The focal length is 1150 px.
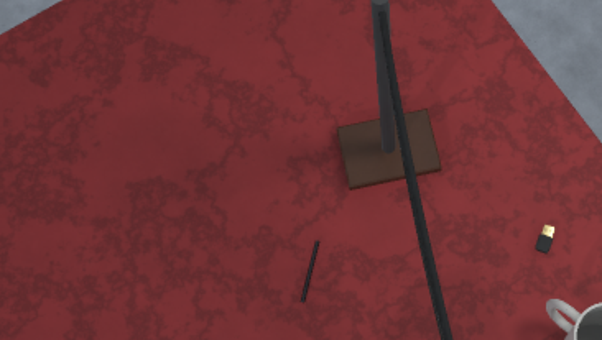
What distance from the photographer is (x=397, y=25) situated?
4.498ft

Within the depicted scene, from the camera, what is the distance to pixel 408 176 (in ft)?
3.361

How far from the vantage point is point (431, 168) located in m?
1.293

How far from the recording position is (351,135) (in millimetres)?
1315

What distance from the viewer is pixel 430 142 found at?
1303 millimetres

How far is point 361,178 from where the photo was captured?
1297 mm

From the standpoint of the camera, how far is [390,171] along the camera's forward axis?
51.03 inches

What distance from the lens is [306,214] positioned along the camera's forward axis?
4.280ft

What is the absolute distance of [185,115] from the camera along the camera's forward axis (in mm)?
1357
